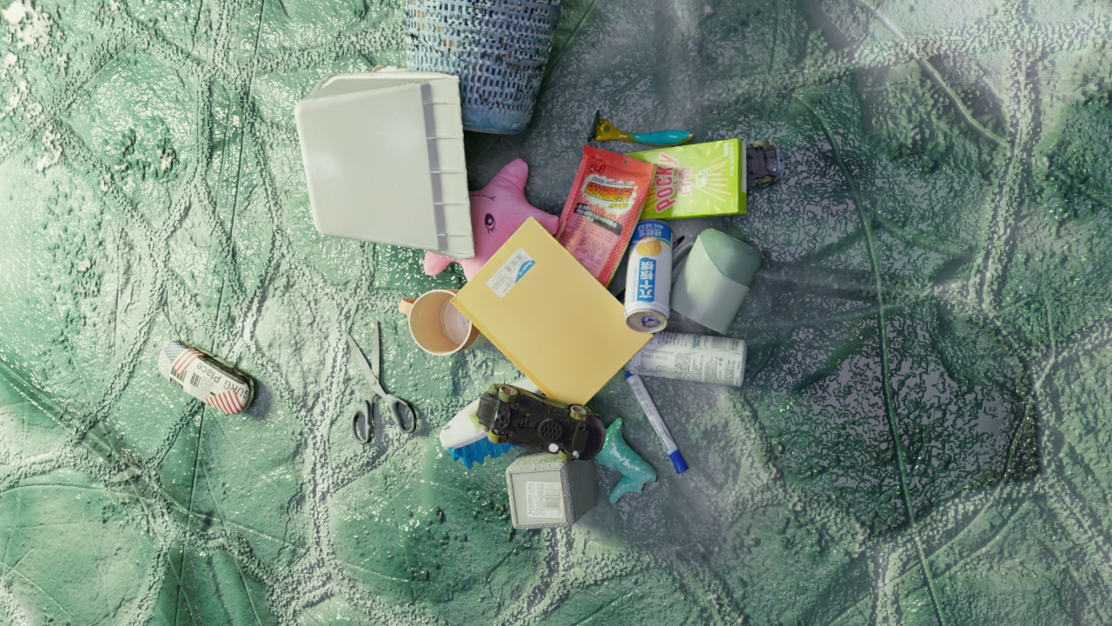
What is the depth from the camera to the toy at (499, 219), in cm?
102.5
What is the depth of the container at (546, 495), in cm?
100.2
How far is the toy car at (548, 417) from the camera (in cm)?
95.2
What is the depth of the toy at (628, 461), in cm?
102.1
